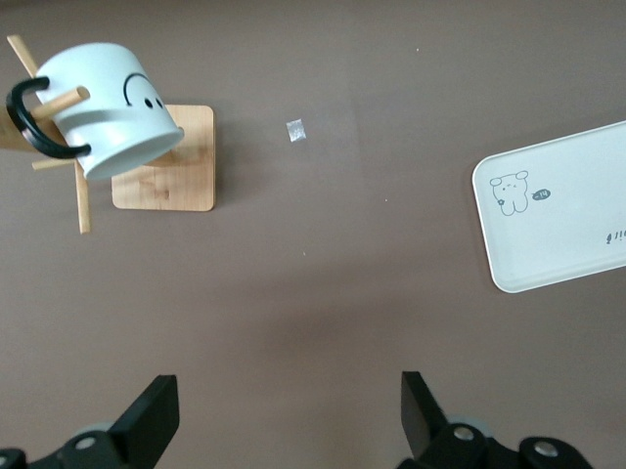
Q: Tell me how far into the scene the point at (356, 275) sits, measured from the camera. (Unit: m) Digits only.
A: 0.609
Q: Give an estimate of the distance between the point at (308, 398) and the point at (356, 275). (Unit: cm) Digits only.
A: 22.6
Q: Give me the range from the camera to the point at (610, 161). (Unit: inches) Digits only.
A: 22.6
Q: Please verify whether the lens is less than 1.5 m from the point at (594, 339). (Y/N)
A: Y
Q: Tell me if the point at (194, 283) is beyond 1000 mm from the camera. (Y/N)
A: N
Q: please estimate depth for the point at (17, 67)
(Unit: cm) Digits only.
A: 58.2
